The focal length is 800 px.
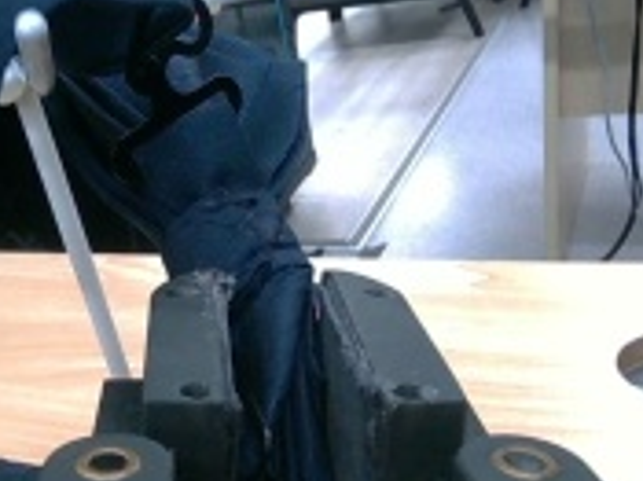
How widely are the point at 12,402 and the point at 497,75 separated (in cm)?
244.8

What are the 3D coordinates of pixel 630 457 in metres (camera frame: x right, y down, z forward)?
(0.115, 0.082, 0.314)

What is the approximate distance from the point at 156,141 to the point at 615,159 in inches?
66.73

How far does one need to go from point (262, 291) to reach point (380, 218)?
183.6cm

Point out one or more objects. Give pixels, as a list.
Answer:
- dark blue bow tie (38, 192)

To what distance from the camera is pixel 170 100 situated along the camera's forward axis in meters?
0.12

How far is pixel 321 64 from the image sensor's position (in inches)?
125.55

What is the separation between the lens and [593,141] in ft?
5.52

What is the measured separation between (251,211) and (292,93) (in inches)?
1.30

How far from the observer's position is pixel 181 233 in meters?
0.12

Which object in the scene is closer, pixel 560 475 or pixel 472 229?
pixel 560 475

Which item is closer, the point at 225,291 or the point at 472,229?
the point at 225,291

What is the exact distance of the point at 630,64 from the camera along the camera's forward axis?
136.6 centimetres

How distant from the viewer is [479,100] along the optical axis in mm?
2502

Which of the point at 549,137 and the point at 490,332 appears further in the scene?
the point at 549,137

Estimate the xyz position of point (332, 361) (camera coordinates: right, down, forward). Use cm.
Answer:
(0.1, 1.4, 9.2)

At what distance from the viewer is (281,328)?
101 mm

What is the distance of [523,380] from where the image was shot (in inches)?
14.21
